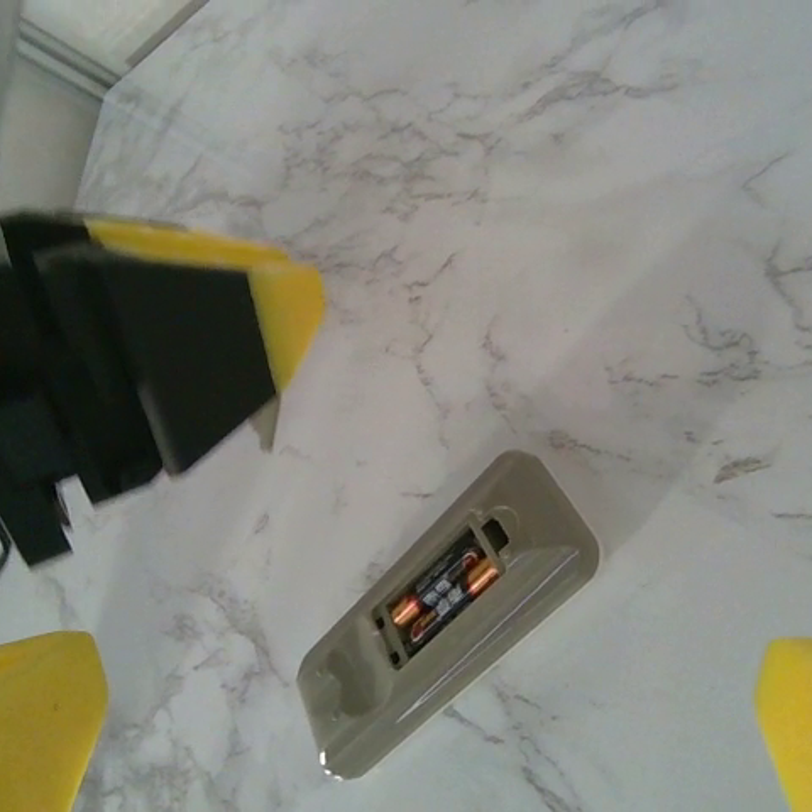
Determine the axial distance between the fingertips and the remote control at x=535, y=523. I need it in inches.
About 3.8 inches, forward only.

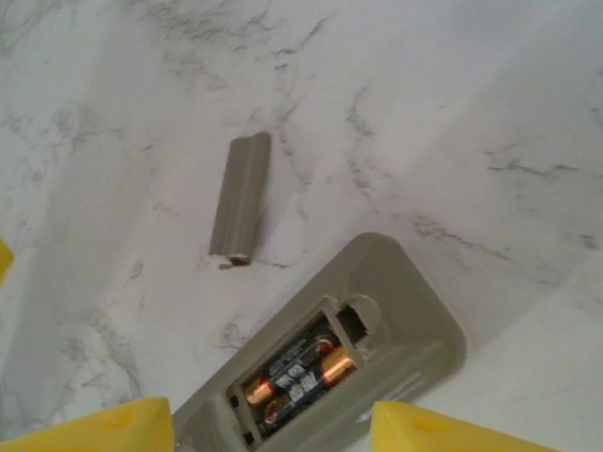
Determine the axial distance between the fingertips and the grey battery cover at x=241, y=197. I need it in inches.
About 4.7 inches, forward only.

